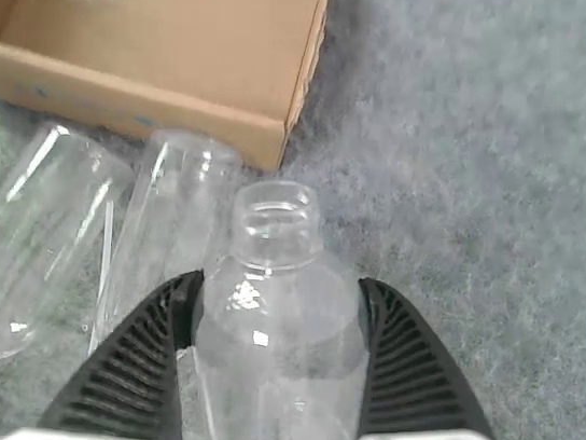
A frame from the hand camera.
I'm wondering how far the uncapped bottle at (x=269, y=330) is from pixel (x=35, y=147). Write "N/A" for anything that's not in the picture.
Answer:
7 in.
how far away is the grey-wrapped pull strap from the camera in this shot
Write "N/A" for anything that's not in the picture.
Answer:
N/A
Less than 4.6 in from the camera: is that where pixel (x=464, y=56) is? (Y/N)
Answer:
N.
